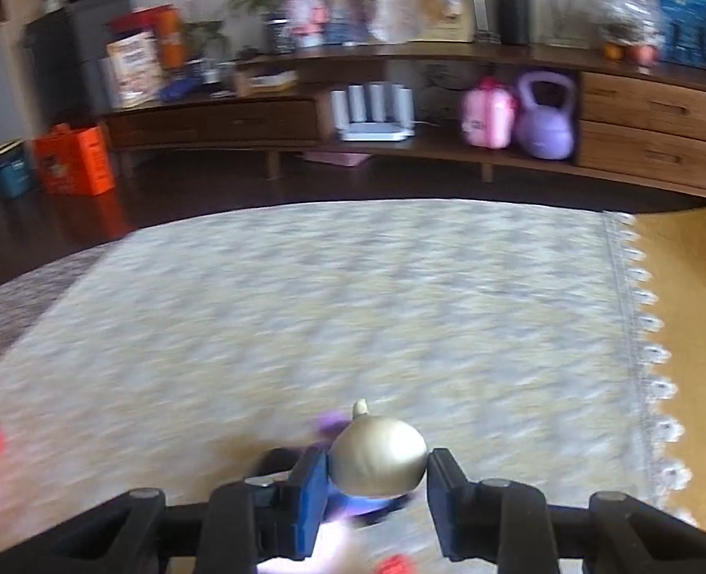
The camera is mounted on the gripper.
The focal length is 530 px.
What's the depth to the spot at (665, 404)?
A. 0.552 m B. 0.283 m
B
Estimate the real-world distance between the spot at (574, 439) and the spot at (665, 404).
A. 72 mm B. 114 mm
A
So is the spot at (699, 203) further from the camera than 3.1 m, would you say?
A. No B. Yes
A
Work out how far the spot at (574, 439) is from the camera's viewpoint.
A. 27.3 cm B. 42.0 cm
A
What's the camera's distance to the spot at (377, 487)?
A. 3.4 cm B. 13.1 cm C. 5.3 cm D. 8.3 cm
B
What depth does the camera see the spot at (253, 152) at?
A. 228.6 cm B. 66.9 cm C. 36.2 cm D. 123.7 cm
A
